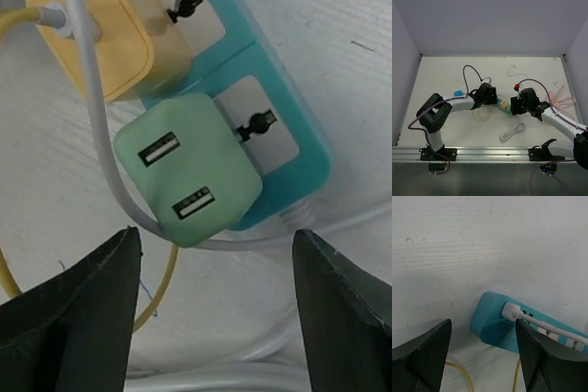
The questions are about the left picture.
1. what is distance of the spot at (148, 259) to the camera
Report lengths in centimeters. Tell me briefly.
Somewhere near 23.5 cm.
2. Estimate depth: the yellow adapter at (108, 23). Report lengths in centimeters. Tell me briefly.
Roughly 14.2 cm.
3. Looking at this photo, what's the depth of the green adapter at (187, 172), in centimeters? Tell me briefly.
I'd say 14.1 cm.
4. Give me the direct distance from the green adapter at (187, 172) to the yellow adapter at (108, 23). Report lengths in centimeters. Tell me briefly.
About 4.8 cm, straight-line.
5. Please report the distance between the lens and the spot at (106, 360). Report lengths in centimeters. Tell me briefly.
Roughly 10.7 cm from the viewpoint.
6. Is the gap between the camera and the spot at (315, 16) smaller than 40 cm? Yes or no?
Yes
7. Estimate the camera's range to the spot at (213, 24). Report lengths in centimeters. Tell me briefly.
It's roughly 17.4 cm from the lens.
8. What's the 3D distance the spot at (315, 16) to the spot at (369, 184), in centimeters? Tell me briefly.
Straight line: 6.9 cm.
